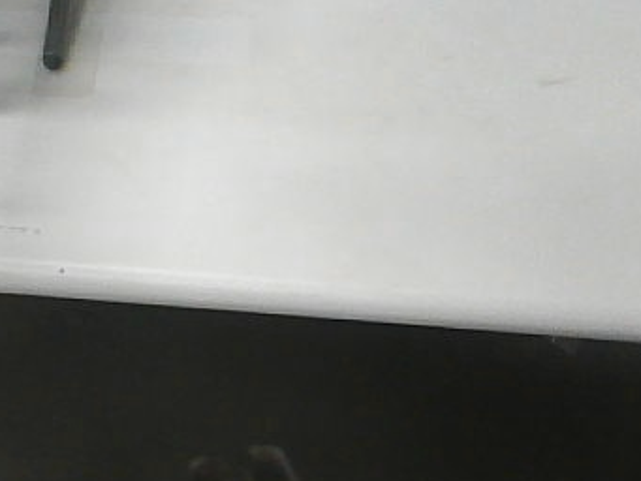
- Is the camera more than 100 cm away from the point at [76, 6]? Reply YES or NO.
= NO
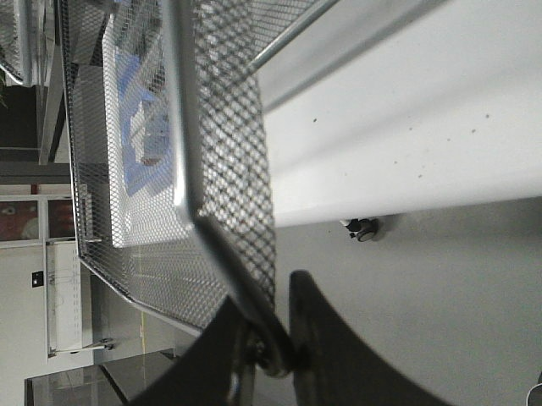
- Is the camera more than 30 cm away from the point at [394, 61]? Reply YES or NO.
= NO
